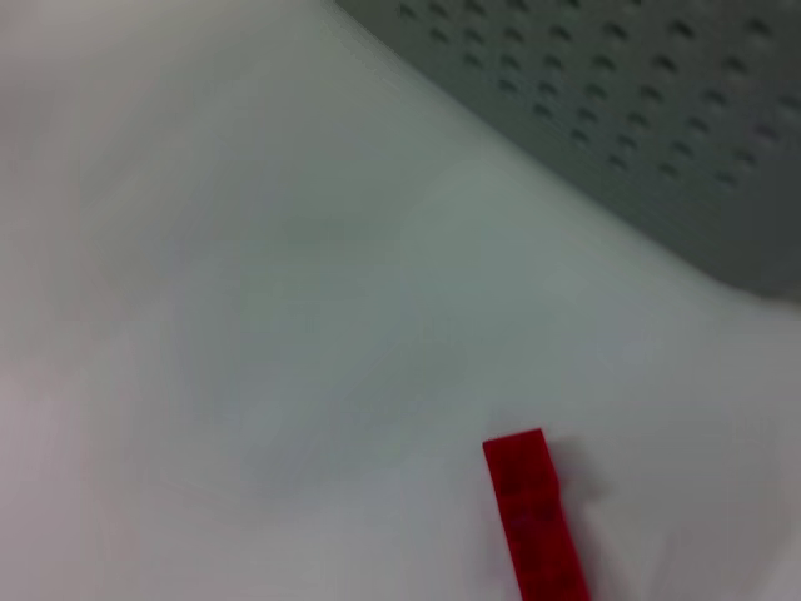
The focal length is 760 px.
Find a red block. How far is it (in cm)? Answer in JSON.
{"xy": [546, 564], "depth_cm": 18.5}
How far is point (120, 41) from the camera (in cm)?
23.3
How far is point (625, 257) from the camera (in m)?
0.209
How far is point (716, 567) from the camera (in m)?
0.190
